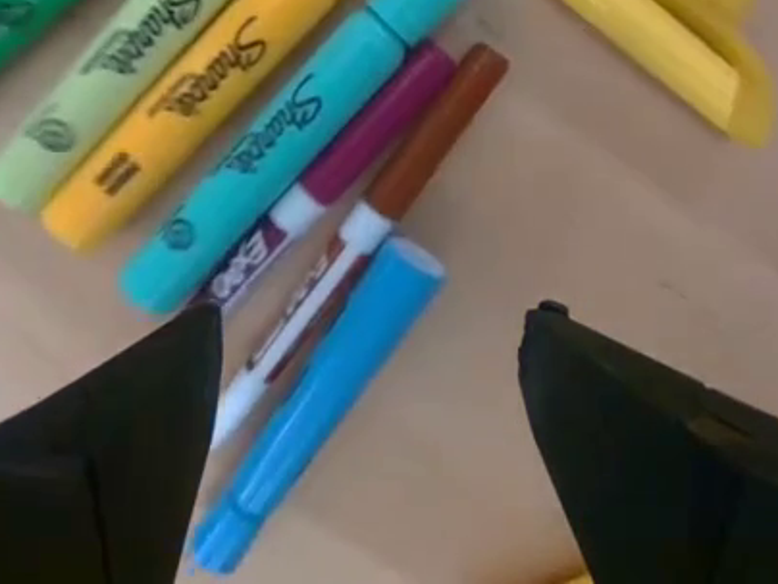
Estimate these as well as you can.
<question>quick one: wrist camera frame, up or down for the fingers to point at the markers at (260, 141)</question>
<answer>up</answer>
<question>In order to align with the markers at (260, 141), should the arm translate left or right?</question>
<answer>left</answer>
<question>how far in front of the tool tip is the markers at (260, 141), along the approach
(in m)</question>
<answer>0.056</answer>
